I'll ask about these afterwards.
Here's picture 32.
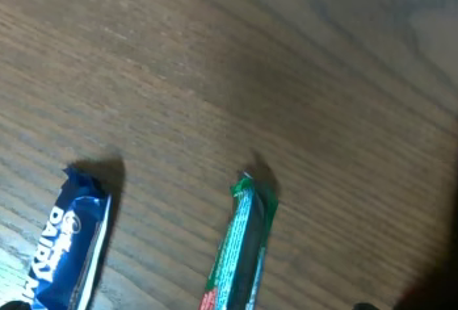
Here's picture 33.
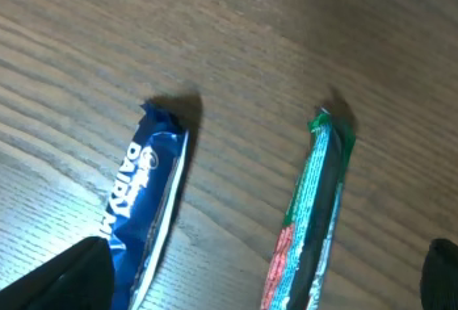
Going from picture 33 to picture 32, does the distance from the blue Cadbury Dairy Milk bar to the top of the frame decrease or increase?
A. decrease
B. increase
B
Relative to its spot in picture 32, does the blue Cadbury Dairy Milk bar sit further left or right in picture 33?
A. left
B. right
B
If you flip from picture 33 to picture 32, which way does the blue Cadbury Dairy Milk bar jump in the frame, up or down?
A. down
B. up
A
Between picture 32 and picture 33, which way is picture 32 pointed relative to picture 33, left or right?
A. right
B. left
A
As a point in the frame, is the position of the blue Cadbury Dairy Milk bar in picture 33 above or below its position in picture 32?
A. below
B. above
B
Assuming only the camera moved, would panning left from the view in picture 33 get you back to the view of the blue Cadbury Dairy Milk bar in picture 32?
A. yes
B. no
B
